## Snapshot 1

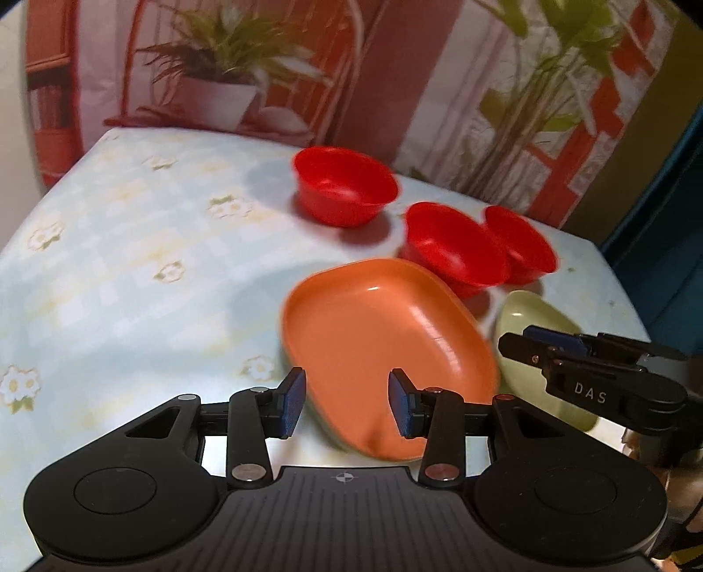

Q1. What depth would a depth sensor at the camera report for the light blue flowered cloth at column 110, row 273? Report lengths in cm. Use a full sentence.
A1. In camera coordinates, the light blue flowered cloth at column 110, row 273 has a depth of 20.4 cm.

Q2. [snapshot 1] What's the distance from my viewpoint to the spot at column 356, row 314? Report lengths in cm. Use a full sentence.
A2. The spot at column 356, row 314 lies at roughly 24.3 cm from the camera.

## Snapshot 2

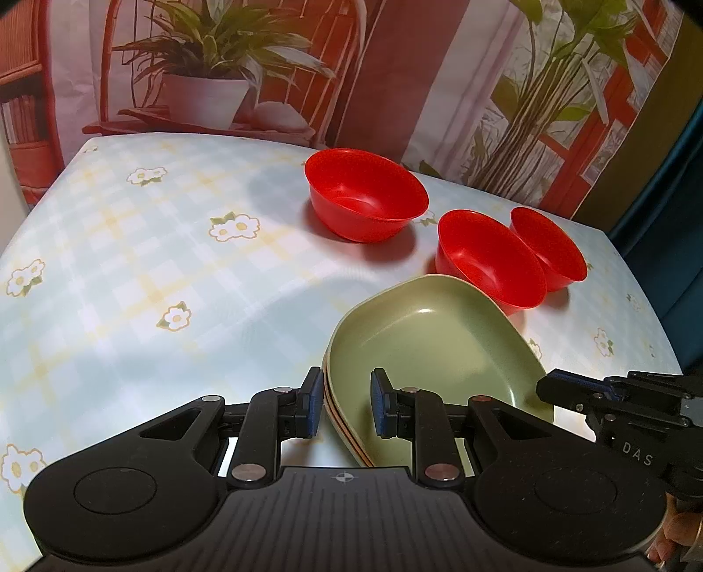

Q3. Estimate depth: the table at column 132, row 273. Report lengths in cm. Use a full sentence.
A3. The depth of the table at column 132, row 273 is 19.7 cm.

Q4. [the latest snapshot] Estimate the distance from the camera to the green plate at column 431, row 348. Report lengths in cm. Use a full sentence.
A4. The range from the camera to the green plate at column 431, row 348 is 19.9 cm.

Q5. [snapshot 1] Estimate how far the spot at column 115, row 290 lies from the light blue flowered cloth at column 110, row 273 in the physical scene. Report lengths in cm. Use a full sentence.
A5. The real-world distance between the light blue flowered cloth at column 110, row 273 and the spot at column 115, row 290 is approximately 1.9 cm.

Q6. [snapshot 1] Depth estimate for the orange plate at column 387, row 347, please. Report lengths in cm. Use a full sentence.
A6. Measured from the camera, the orange plate at column 387, row 347 is 23.2 cm away.

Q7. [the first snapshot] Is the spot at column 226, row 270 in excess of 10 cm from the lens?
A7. Yes

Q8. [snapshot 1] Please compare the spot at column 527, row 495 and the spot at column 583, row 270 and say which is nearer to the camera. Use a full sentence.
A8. When the spot at column 527, row 495 and the spot at column 583, row 270 are compared by distance to the camera, the closer is the spot at column 527, row 495.

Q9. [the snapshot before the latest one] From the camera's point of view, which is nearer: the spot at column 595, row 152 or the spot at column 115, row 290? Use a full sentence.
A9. Out of the spot at column 595, row 152 and the spot at column 115, row 290, closest to the camera is the spot at column 115, row 290.

